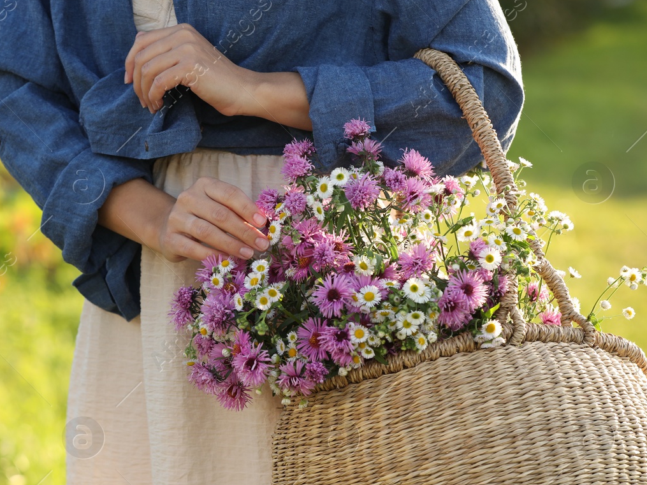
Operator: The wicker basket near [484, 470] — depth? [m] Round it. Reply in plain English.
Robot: The range from the camera to the wicker basket near [484, 470] is 1.3 m.
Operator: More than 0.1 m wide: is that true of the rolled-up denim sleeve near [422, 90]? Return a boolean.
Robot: true
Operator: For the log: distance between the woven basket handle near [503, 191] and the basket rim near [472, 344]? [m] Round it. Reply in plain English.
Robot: Measured point to point, the woven basket handle near [503, 191] and the basket rim near [472, 344] are 0.2 m apart.
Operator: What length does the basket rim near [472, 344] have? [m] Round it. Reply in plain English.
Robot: End to end, the basket rim near [472, 344] spans about 0.3 m.
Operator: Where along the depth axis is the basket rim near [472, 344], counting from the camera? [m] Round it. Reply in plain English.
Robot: The estimated depth of the basket rim near [472, 344] from the camera is 1.3 m.
